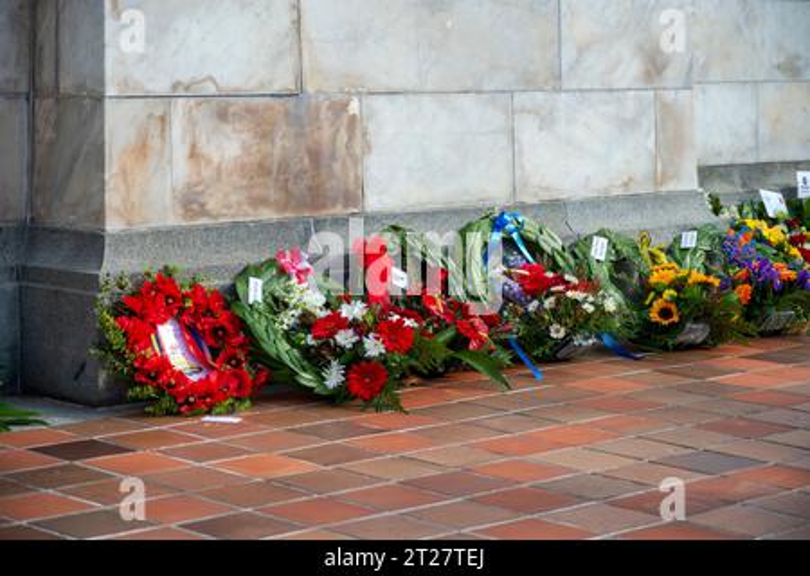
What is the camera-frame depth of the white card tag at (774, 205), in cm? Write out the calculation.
Edges: (765, 189), (775, 217)
Real span parallel to the image plane ~ 19.1 cm
Span in the image = sqrt((775 - 765)**2 + (217 - 189)**2) = 30 px
Focal length ~ 1630 px
Depth = focal length * real span / span in the image = 1630 * 19.1 / 30 = 1037.8 cm
